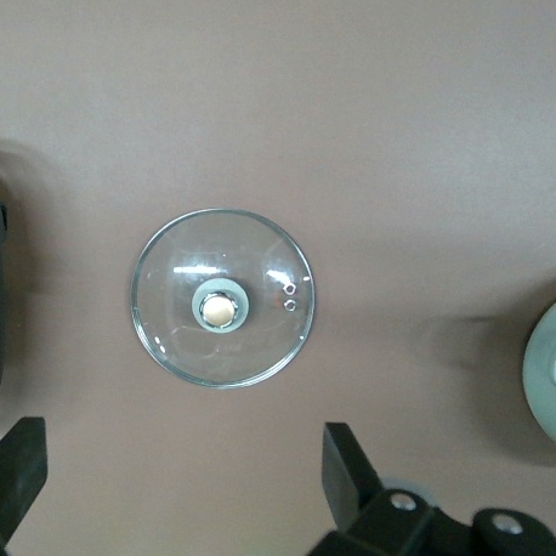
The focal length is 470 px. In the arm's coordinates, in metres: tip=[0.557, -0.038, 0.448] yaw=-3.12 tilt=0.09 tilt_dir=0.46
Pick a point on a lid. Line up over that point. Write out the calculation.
Lid: at (222, 298)
Going straight down, the gripper lands at: (235, 273)
Gap right in the picture: about -0.013 m
Gap up in the picture: about -0.022 m
Picture right, in the arm's axes = (cos(yaw), sin(yaw)) = (cos(-3.12), sin(-3.12)) = (-1.000, -0.022)
Picture up, in the arm's axes = (-sin(yaw), cos(yaw)) = (0.022, -1.000)
Move = gap right * picture right + gap up * picture up = -0.013 * (-1.000, -0.022) + (-0.022) * (0.022, -1.000) = (0.013, 0.022) m
Goal = tip + move = (0.557, -0.038) + (0.013, 0.022) = (0.570, -0.016) m
Length of the move = sqrt(0.013^2 + 0.022^2) = 0.026 m
Lined up before the move (within 0.02 m)? 0.026 >= 0.02, so no
